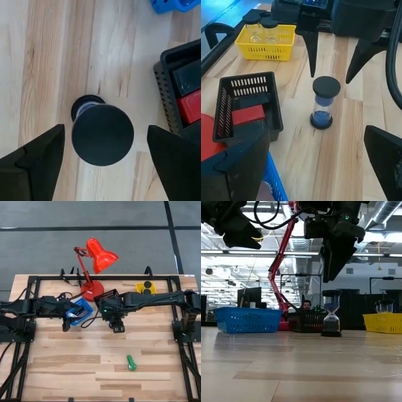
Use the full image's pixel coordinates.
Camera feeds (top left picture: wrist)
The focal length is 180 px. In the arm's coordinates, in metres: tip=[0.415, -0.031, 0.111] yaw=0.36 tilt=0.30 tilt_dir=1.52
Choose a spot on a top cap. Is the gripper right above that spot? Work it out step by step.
Top cap: at (103, 135)
Going straight down, the gripper lands at: (100, 124)
Offset right in the picture ≈ 0.001 m
Offset up in the picture ≈ -0.009 m
Picture right, in the arm's axes = (cos(yaw), sin(yaw)) = (cos(0.36), sin(0.36)) = (0.936, 0.352)
Picture up, in the arm's axes = (-sin(yaw), cos(yaw)) = (-0.352, 0.936)
Move = offset right × picture right + offset up × picture up = 0.001 × (0.936, 0.352) + (-0.009) × (-0.352, 0.936) = (0.004, -0.008) m
Goal = tip + move = (0.415, -0.031) + (0.004, -0.008) = (0.419, -0.039) m
Distance to move = √(0.004² + (-0.008)²) = 0.009 m
Lined up (within 0.02 m)? 0.009 < 0.02, so yes
